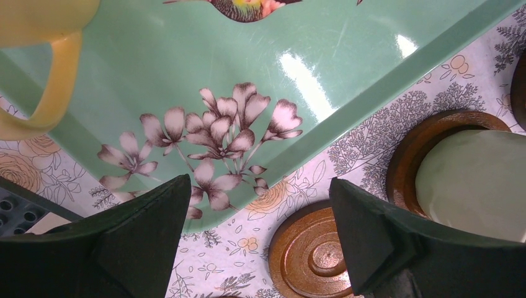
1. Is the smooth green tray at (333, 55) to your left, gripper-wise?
No.
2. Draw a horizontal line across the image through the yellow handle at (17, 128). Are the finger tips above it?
No.
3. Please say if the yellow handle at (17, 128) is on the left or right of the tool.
Left.
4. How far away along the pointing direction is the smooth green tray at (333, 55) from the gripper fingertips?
0.089m.
